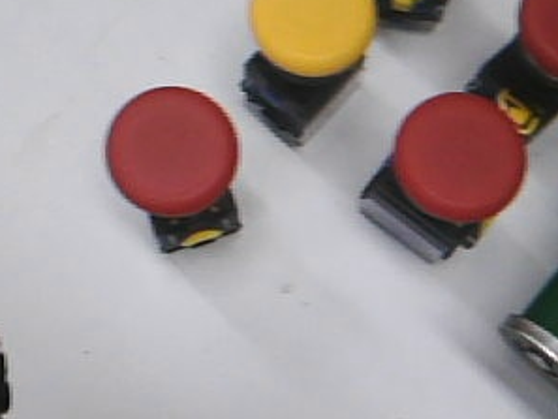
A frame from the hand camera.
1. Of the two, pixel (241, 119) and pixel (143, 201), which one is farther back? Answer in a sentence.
Of pixel (241, 119) and pixel (143, 201), the one with the larger depth is pixel (241, 119).
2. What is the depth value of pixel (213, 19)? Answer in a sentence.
Pixel (213, 19) sits 34.8 cm from the camera.
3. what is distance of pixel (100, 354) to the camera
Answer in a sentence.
From the look of it, pixel (100, 354) is 32.0 cm from the camera.
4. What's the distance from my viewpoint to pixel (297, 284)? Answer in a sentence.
Along the camera's viewing axis, pixel (297, 284) is 32.6 cm out.
